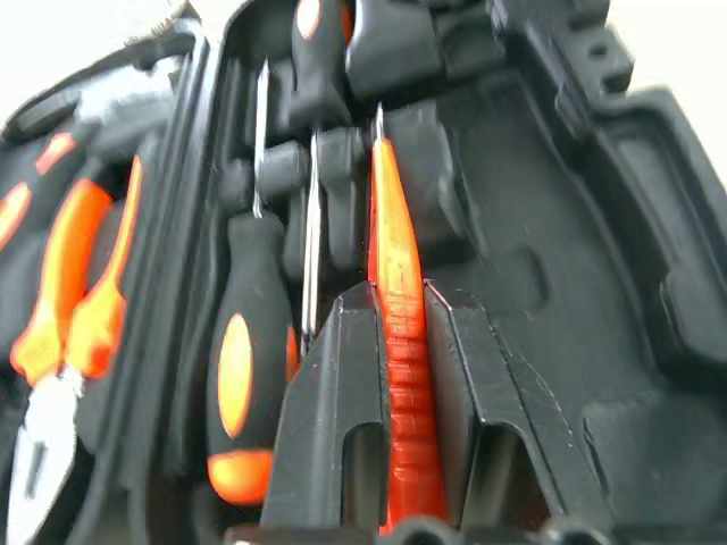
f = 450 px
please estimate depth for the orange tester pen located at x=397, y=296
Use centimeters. It's about 9.5 cm away.
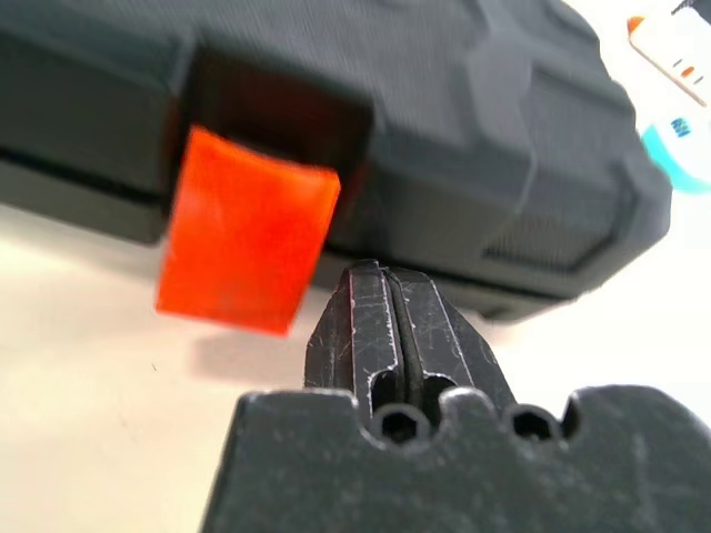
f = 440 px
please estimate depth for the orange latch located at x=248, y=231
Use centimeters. It's about 8.6 cm away.
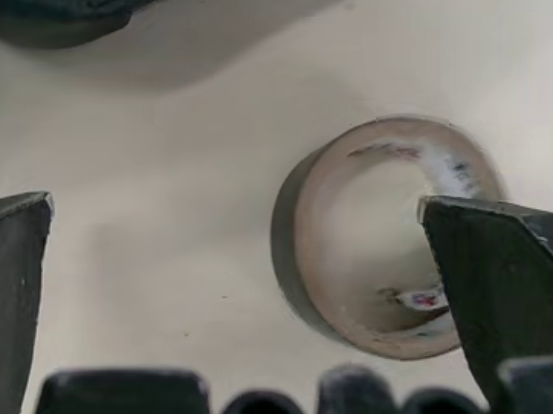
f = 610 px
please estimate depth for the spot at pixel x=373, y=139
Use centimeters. It's about 13.0 cm away.
